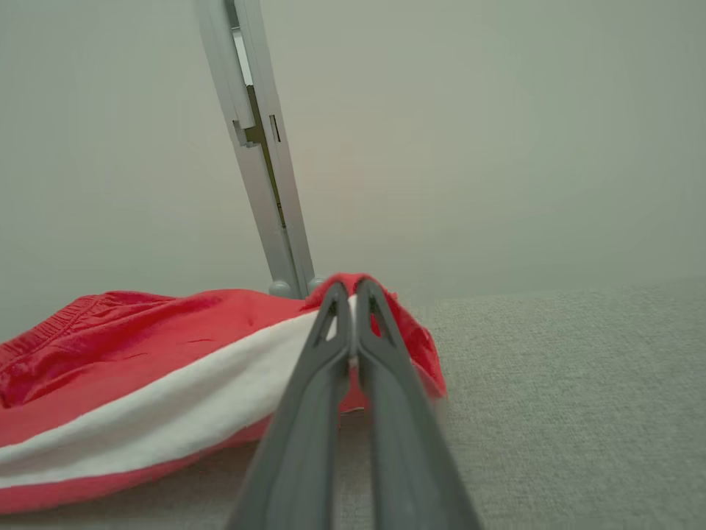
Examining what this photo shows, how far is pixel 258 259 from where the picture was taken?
1.980ft

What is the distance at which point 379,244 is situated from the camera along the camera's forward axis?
0.576m

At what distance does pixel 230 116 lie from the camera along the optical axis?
0.498 meters

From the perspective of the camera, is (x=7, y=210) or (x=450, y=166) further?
(x=7, y=210)

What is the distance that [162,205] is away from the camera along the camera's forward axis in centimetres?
56.6

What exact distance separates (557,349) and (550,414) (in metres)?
0.062

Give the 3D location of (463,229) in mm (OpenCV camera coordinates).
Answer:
(167, -53, 552)

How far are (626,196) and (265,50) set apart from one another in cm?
52.7

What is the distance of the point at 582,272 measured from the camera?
570mm

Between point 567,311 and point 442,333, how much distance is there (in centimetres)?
10.2

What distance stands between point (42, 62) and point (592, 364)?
71.8cm

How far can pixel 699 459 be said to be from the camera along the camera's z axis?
0.174 meters

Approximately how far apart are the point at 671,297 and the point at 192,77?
22.65 inches

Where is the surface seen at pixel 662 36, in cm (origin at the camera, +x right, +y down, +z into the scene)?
(36.2, -26.7, 41.8)

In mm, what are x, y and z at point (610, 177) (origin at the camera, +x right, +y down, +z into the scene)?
(350, -120, 500)

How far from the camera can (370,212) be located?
0.552 metres

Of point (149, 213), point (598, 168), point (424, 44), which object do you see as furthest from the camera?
point (149, 213)

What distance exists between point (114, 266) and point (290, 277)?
31.9 centimetres

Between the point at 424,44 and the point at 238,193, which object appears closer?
the point at 424,44

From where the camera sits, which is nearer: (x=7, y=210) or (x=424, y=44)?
(x=424, y=44)

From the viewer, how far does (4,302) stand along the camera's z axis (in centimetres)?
69.1

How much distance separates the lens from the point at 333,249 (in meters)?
0.588

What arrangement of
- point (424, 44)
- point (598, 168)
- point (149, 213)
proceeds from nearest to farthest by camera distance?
point (424, 44)
point (598, 168)
point (149, 213)
